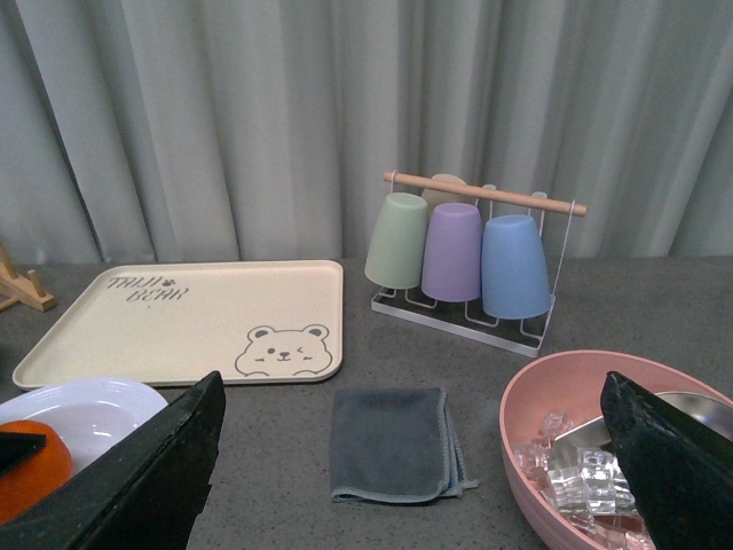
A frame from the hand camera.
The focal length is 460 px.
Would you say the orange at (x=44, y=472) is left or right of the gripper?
That's left.
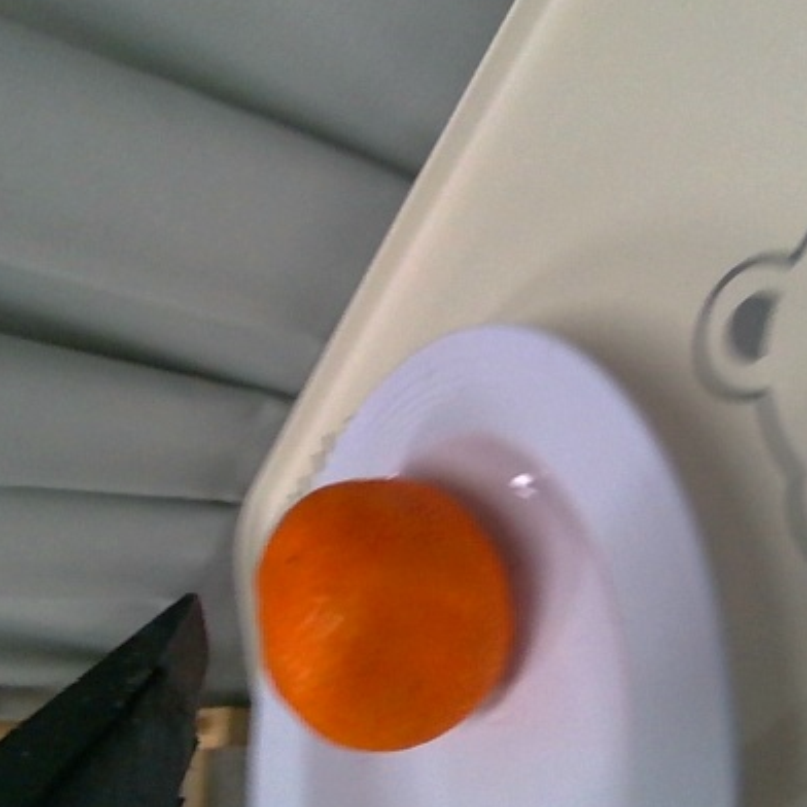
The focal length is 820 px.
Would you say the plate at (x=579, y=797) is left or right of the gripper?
That's right.
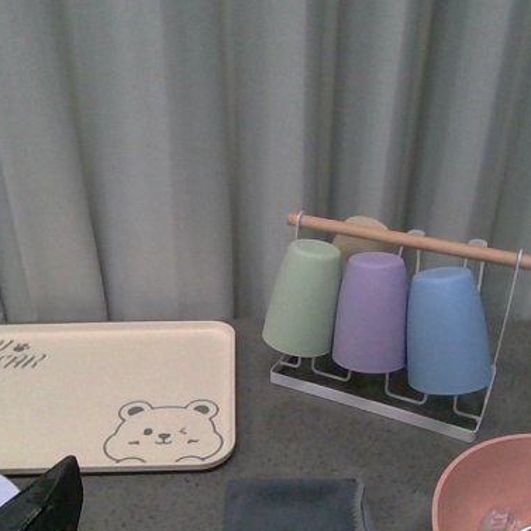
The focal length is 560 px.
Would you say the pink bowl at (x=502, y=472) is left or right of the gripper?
That's right.
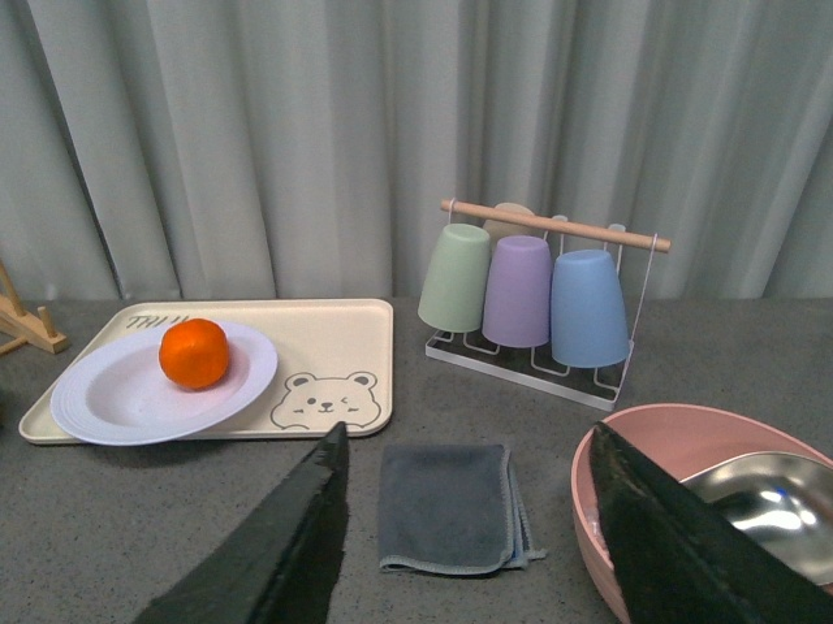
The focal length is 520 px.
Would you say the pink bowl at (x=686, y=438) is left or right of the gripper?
That's right.
